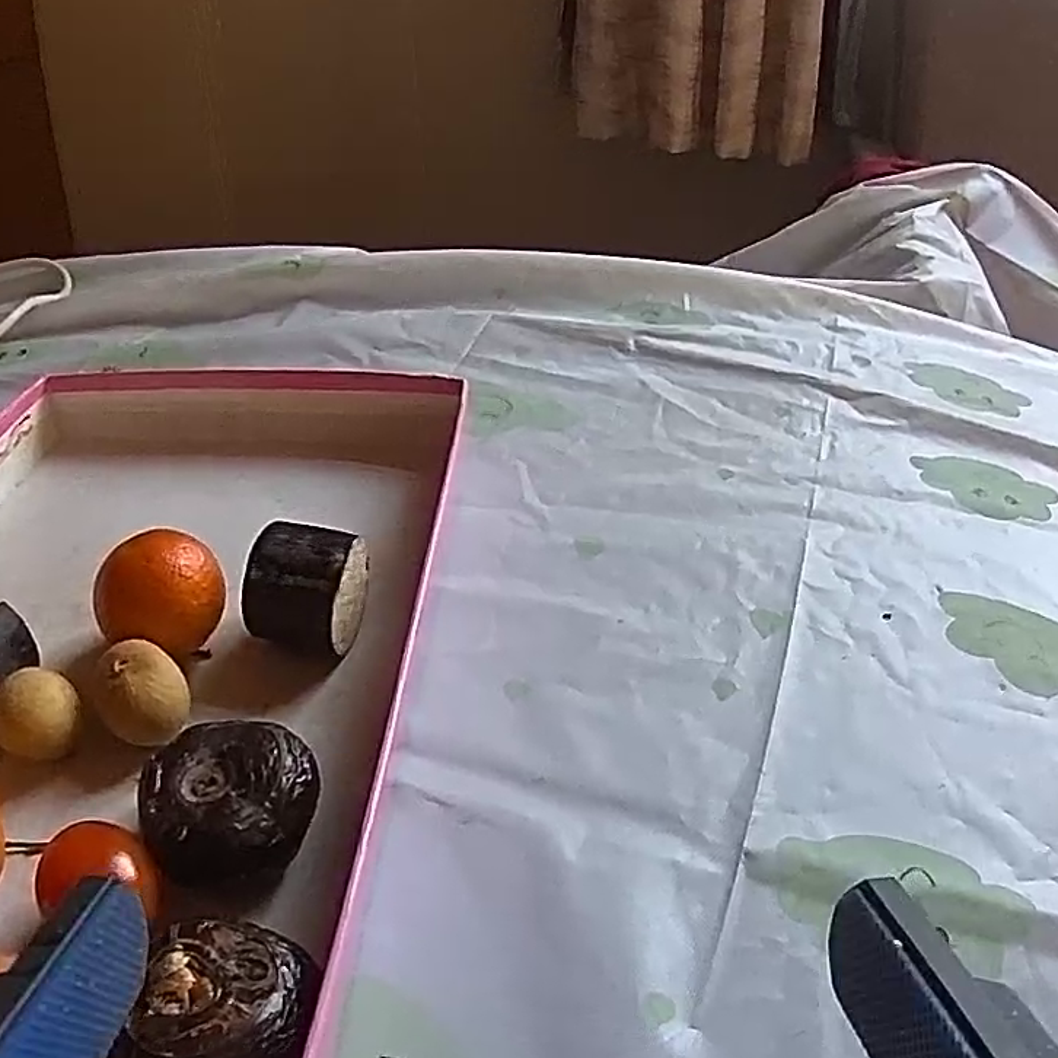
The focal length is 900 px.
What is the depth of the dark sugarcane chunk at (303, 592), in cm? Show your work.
Physical size: about 3.4 cm
Endpoints: (291, 648), (318, 527)
Size in the image = sqrt((318 - 291)^2 + (648 - 527)^2) = 124 px
Distance = focal length * physical size / size in the image = 900 * 3.4 / 124 = 24.7 cm
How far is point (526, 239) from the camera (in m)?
1.320
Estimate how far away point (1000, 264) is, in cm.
66.5
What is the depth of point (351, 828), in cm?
21.2
